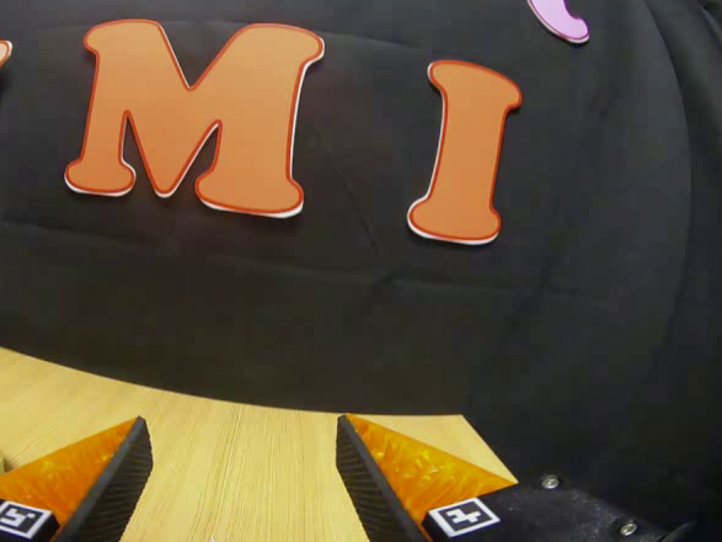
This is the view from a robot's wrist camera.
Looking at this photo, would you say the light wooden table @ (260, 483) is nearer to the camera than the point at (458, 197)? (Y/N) Y
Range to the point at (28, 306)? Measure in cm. ~53.1 centimeters
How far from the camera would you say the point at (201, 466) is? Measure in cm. ~46.7 centimeters
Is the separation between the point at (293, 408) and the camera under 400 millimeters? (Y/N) N
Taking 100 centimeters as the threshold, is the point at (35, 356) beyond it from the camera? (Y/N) N
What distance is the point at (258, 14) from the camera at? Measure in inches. ~18.9 inches
